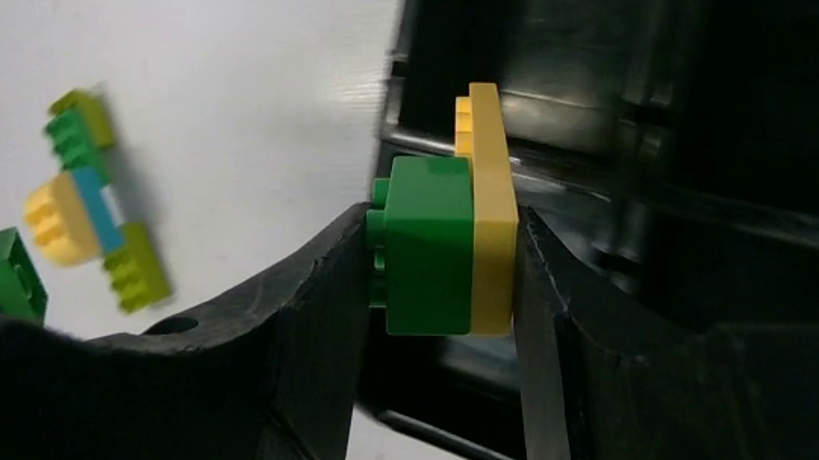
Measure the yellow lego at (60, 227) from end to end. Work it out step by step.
True size ≈ 5.8 cm
Opposite edges: (44, 187), (76, 264)
Apparent size = √((76 - 44)² + (264 - 187)²) = 83 px
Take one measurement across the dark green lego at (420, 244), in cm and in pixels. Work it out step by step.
True size ≈ 4.3 cm
Opposite edges: (420, 158), (420, 333)
Apparent size = 333 - 158 = 175 px
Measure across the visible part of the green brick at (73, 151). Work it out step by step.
True size ≈ 3.0 cm
Opposite edges: (59, 159), (93, 142)
Apparent size = √((93 - 59)² + (159 - 142)²) = 38 px
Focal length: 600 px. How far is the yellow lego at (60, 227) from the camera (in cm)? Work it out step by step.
Distance from the camera = focal length × true size / apparent size = 600 × 5.8 / 83 = 41.9 cm
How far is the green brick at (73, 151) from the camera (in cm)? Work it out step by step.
Distance from the camera = focal length × true size / apparent size = 600 × 3.0 / 38 = 47.4 cm
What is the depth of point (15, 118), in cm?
51.0
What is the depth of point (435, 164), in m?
0.153
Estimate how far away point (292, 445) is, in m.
0.079
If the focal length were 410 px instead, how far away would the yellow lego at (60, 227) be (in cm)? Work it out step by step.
Distance from the camera = focal length × true size / apparent size = 410 × 5.8 / 83 = 28.7 cm
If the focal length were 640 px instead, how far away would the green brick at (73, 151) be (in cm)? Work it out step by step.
Distance from the camera = focal length × true size / apparent size = 640 × 3.0 / 38 = 50.5 cm
